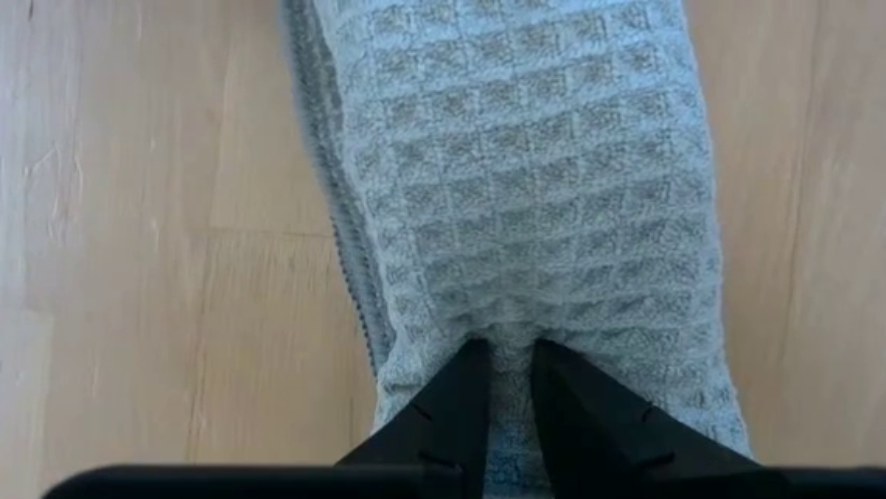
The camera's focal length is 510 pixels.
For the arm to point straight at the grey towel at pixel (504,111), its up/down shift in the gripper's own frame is 5.4 cm up.
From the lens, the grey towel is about 9.0 cm away.
